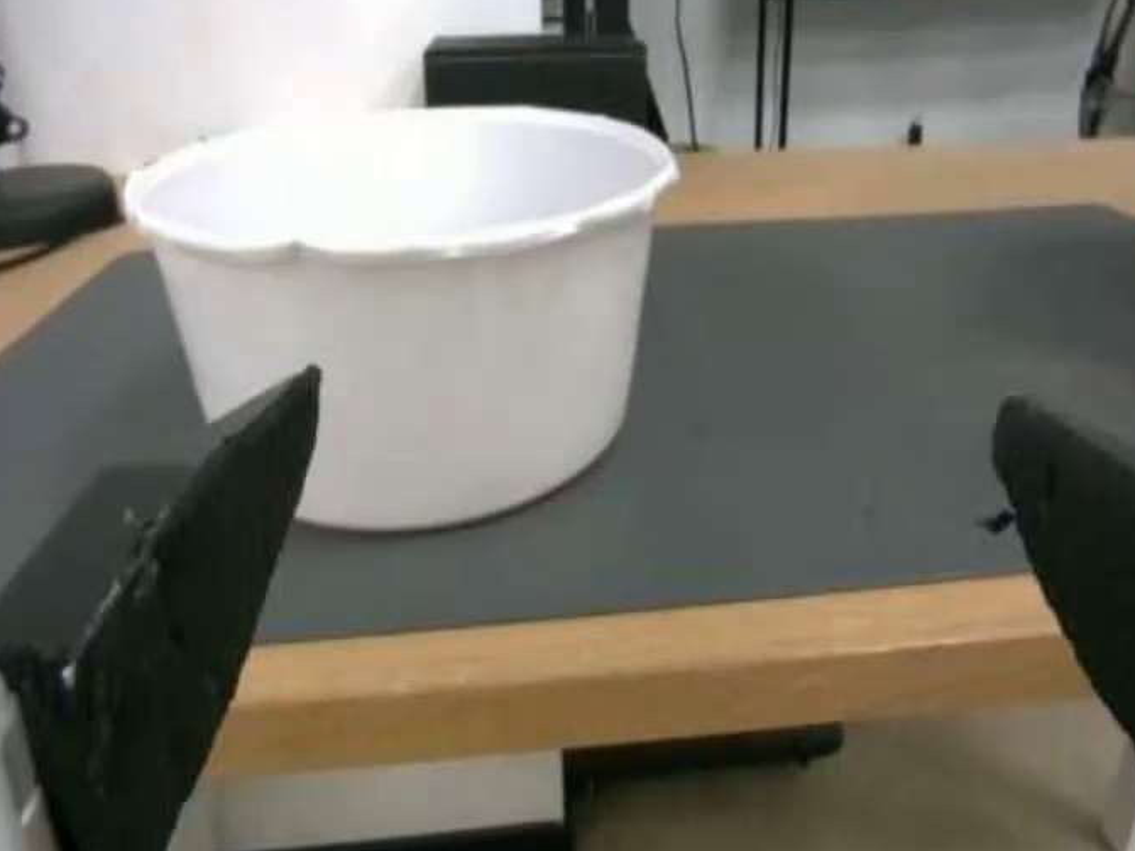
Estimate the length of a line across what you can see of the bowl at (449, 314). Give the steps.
Real span ≈ 18.7 cm
Opposite edges: (183, 348), (643, 290)
Span in the image = √((643 − 183)² + (348 − 290)²) = 464 px
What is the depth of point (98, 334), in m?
0.50
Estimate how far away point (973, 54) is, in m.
3.11
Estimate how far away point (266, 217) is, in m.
0.43
